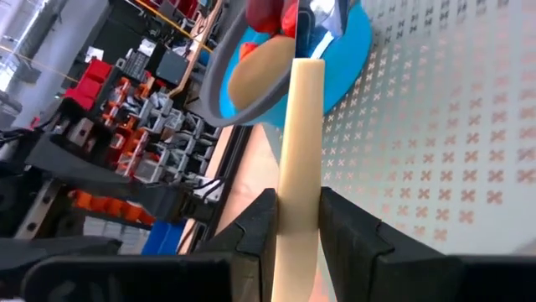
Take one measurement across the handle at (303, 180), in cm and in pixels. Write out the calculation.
Actual size ~ 1.5 cm
Edges: (279, 179), (320, 181)
Apparent size = sqrt((320 - 279)**2 + (181 - 179)**2) = 41 px
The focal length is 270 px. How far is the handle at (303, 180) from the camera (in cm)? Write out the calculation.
Distance = focal length * actual size / apparent size = 270 * 1.5 / 41 = 9.9 cm
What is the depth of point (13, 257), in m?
0.16
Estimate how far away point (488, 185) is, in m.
0.14
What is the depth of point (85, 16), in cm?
400.9
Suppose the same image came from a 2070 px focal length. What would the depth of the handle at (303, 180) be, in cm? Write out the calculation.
Distance = focal length * actual size / apparent size = 2070 * 1.5 / 41 = 75.7 cm
